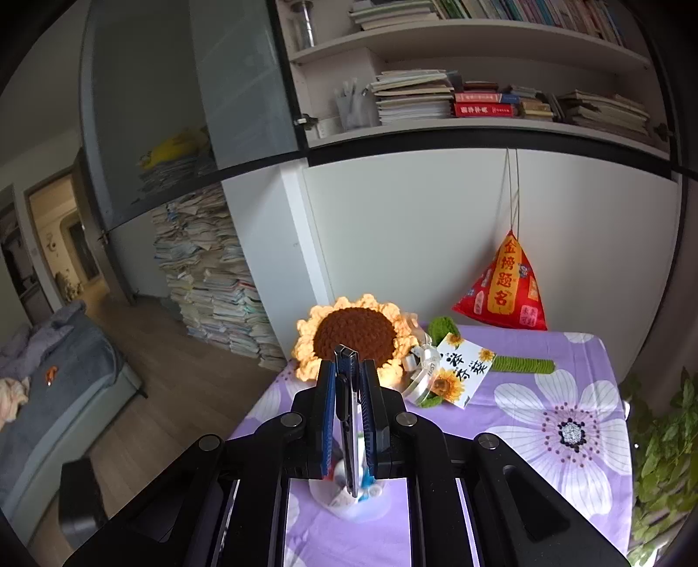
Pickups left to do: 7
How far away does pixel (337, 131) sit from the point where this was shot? 0.620 m.
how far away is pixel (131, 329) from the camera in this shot 1.886 m.
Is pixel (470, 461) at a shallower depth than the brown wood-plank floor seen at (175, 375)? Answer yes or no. Yes.
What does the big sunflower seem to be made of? It seems to be made of crocheted or knitted yarn.
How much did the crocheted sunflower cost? Can't tell from the photo.
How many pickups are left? There are 7 pickups left to do.
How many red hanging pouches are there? Just one.
